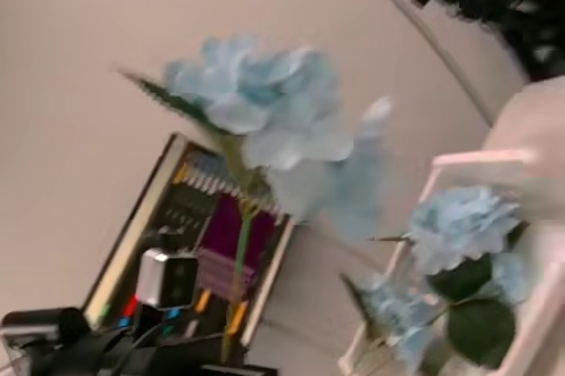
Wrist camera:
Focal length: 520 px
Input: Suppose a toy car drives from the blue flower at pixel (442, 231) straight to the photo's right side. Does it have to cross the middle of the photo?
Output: No.
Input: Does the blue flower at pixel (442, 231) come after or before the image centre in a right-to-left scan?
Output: Before.
